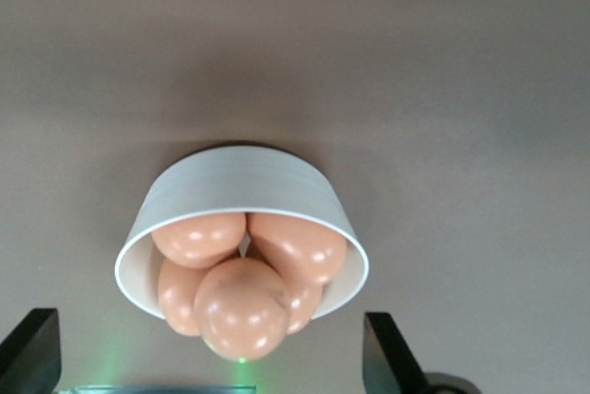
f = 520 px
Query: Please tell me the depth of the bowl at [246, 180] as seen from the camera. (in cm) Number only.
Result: 21.4
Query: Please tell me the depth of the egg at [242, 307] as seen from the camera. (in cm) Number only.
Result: 20.8
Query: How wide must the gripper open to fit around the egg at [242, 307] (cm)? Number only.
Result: 4.0
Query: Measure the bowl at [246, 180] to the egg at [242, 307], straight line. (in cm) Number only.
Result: 5.1
